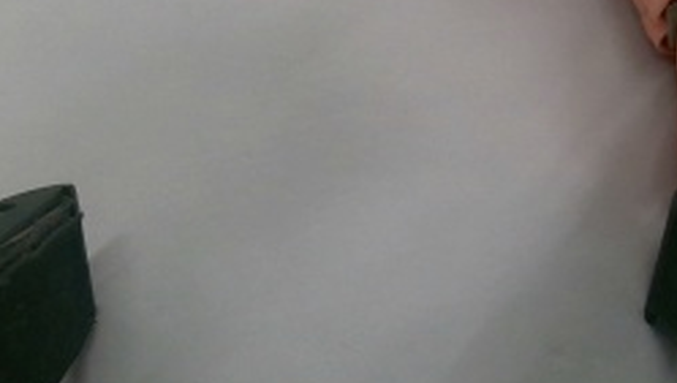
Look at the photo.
Question: What's the distance to the point at (164, 63) from the camera position?
Answer: 118 millimetres

Question: What's the camera's distance to the point at (194, 340)?
Answer: 93 millimetres

Question: How far is the point at (123, 96) away from the point at (112, 349)?
Answer: 49 millimetres

Question: Depth reading at the point at (112, 349)?
Answer: 92 millimetres

